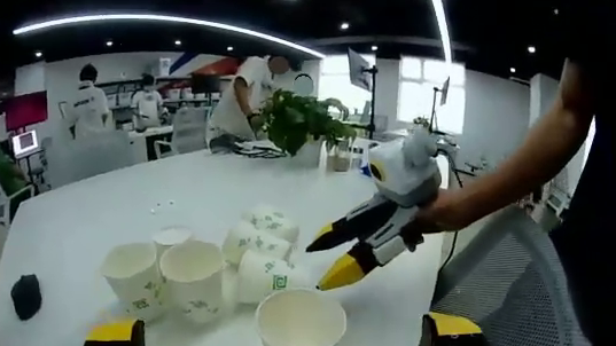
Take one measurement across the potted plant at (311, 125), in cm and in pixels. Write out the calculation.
True size: about 31.2 cm
Opposite edges: (270, 98), (337, 143)
Apparent size = sqrt((337 - 270)^2 + (143 - 98)^2) = 81 px
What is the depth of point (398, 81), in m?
4.502
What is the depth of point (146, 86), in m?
3.490
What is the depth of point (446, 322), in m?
0.081
